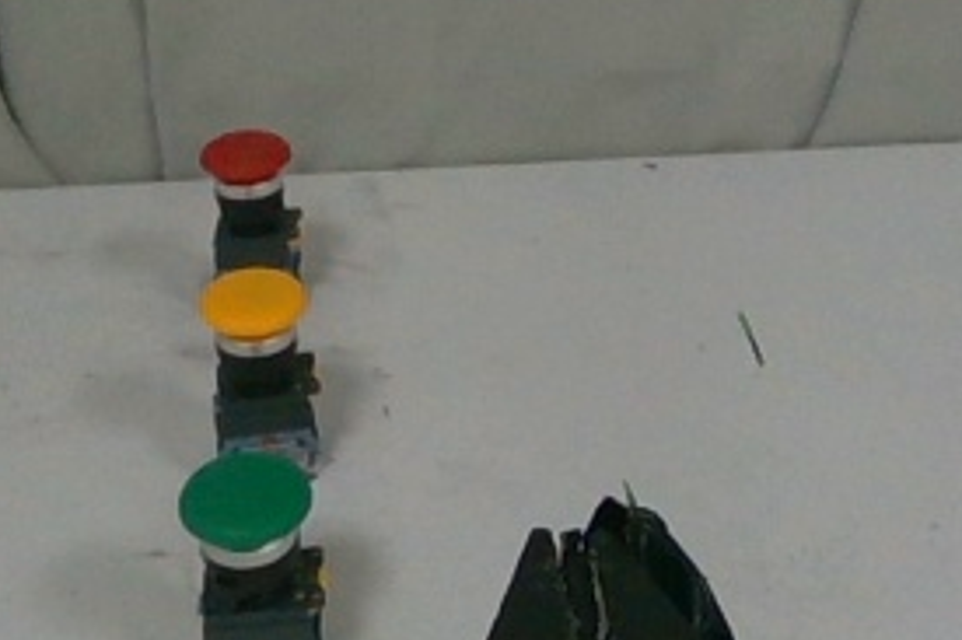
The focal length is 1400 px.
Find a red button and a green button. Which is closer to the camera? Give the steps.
Red button: at (250, 155), depth ≈ 58.3 cm
Green button: at (243, 505), depth ≈ 40.7 cm
Comparison: 40.7 < 58.3
Answer: green button
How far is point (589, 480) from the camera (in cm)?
51.9
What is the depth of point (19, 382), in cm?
57.8
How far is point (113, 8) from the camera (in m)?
0.65
